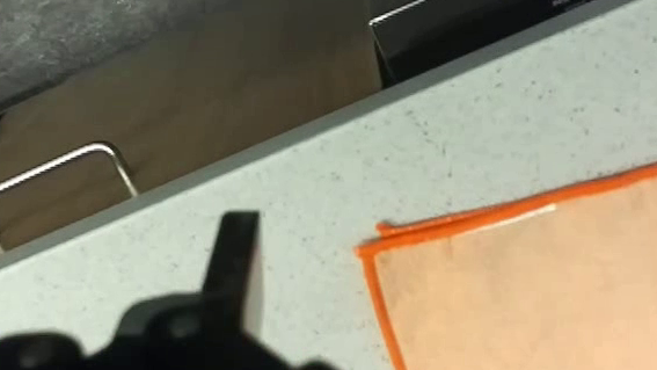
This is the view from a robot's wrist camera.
depth of the cloth seen at 577,302:
443 millimeters
nearer to lens (the orange hem seen at 652,172 / the surface at 20,109):
The orange hem seen at 652,172
less depth (the surface at 307,108 vs the surface at 362,211):
The surface at 362,211
measured depth of the surface at 154,15:
1321 millimeters
the surface at 443,311 depth estimate:
447 millimeters
the surface at 380,291 camera depth:
440 millimeters
depth at the surface at 557,51:
396 millimeters
